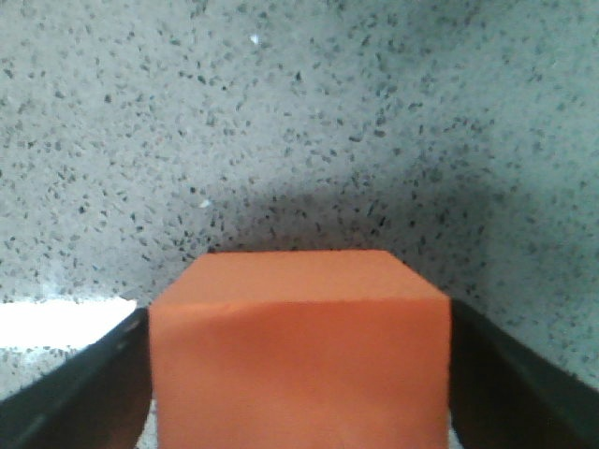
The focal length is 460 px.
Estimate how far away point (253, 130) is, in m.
0.149
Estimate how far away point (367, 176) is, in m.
0.151
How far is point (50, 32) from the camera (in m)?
0.144
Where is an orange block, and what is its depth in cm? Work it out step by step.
Pixel: (314, 350)
Opposite edges: (151, 349), (448, 349)
Size in the image = 448 - 151 = 297 px
Real size ≈ 5.9 cm
Depth = focal length * real size / size in the image = 460 * 5.9 / 297 = 9.1 cm
